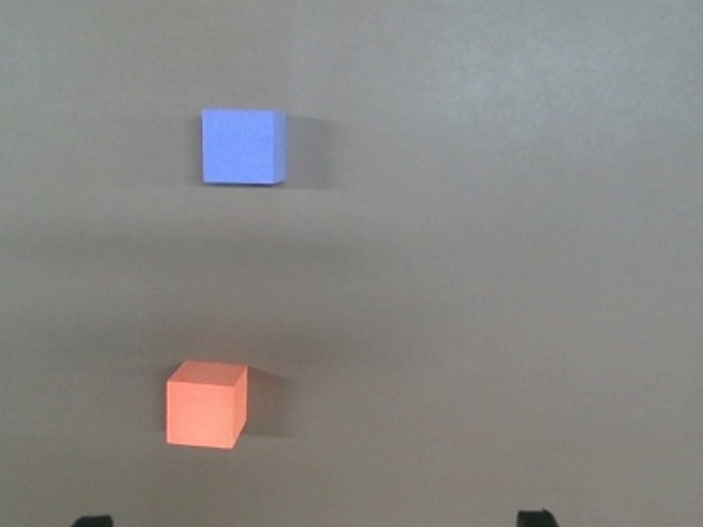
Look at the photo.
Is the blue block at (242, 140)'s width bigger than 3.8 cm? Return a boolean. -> True
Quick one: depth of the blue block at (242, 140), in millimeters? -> 557 mm
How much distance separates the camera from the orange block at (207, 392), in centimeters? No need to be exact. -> 61 cm
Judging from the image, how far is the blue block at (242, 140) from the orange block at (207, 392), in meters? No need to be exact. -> 0.23 m
